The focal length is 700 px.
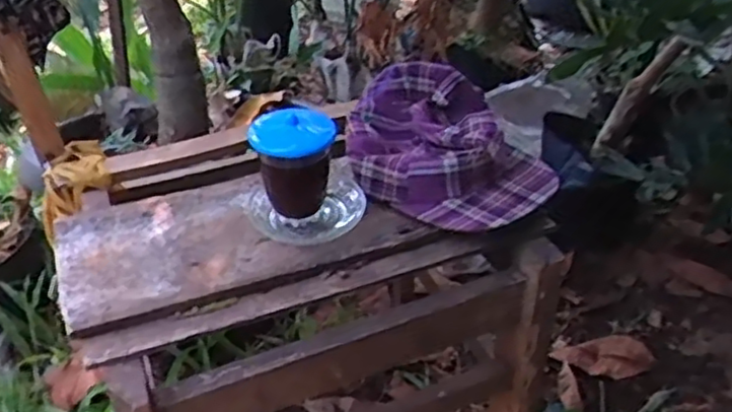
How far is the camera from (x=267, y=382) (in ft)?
2.109

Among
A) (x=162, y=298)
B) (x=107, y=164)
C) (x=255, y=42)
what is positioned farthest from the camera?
(x=255, y=42)

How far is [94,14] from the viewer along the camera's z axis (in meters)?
1.286

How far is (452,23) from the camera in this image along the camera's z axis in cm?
205.2

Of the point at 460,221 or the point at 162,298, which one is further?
the point at 460,221

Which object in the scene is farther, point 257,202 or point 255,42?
point 255,42

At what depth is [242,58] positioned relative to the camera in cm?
204.2

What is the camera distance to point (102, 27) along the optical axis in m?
1.300

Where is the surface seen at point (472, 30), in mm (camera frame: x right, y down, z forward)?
(318, -520, 2074)

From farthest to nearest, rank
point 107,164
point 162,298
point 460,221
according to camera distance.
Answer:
point 107,164, point 460,221, point 162,298

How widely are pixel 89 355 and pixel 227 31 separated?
1.587 m

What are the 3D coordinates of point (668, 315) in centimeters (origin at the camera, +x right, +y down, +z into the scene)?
(58.7, 21.1, 135.2)

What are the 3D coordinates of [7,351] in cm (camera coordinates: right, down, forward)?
(-56.9, 23.1, 110.7)

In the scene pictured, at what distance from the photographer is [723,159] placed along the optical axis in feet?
4.292

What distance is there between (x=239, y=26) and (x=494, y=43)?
750mm

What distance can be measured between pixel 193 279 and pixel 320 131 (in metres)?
0.186

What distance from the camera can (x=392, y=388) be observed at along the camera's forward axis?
1.092m

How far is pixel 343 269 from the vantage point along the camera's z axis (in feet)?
2.221

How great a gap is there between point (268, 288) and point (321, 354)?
8.0cm

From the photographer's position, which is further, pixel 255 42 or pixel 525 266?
pixel 255 42

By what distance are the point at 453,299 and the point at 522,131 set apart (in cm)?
111.3

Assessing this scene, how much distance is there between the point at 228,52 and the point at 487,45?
0.762 m

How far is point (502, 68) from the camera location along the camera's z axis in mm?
2104
